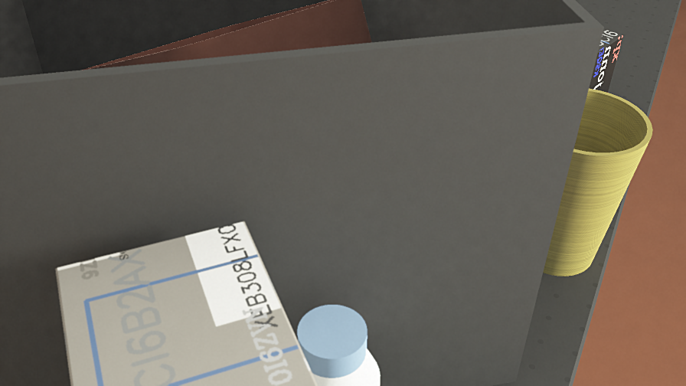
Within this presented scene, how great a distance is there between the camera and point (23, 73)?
0.592 meters

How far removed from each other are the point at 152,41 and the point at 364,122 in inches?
17.16

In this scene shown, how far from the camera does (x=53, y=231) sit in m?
0.287

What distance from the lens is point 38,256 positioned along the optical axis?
0.293 m

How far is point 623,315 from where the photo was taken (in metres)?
1.645

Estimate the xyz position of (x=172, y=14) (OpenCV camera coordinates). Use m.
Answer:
(-0.152, -0.159, 0.655)

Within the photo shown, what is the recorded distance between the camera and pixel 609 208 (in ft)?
1.461

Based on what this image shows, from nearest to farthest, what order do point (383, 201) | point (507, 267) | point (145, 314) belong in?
point (145, 314)
point (383, 201)
point (507, 267)

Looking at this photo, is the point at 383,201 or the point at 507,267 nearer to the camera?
the point at 383,201

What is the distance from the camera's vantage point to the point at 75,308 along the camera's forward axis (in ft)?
0.817

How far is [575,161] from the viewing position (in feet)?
1.365

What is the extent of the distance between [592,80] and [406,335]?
1.032ft

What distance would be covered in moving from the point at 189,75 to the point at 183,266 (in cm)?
6.8

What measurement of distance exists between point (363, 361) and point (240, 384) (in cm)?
10.2

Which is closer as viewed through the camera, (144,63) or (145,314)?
(145,314)

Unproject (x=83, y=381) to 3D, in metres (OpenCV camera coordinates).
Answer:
(-0.080, 0.058, 0.226)

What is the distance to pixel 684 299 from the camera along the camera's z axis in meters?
1.684

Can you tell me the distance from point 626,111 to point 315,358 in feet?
0.874

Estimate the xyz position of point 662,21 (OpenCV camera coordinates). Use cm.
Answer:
(33.9, -18.2, 77.9)

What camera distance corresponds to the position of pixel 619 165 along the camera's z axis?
0.417 meters

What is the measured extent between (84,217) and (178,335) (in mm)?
75

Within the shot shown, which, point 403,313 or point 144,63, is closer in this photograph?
point 403,313

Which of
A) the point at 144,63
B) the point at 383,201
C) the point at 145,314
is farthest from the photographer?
the point at 144,63
